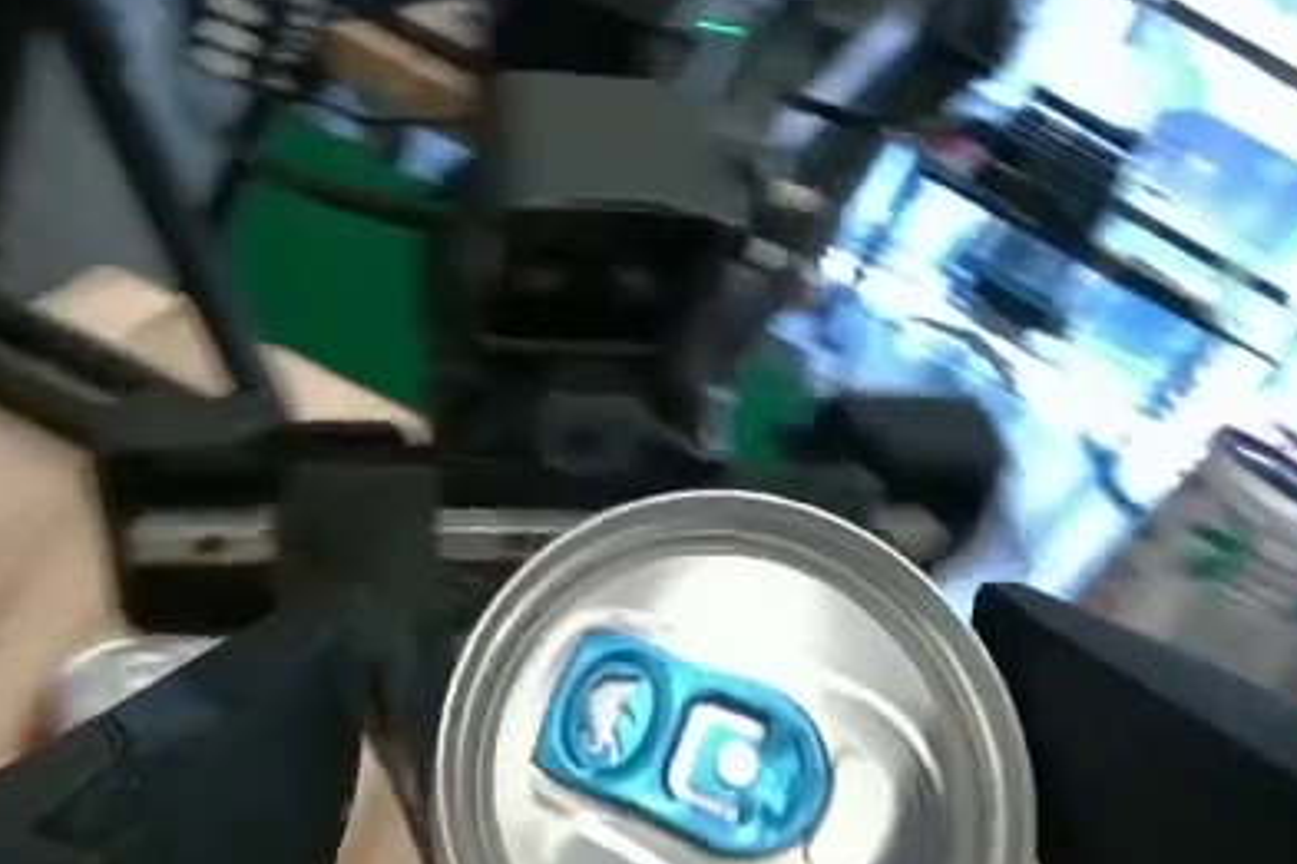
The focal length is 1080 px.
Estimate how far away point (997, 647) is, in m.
0.100
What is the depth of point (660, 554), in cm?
9.8
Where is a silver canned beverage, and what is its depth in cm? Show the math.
Location: (739, 796)
Opposite edges: (435, 776), (1027, 776)
Apparent span = 1027 − 435 = 592 px
Real span ≈ 5.2 cm
Depth = focal length × real span ÷ apparent span = 1080 × 5.2 ÷ 592 = 9.5 cm
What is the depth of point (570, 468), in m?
0.218
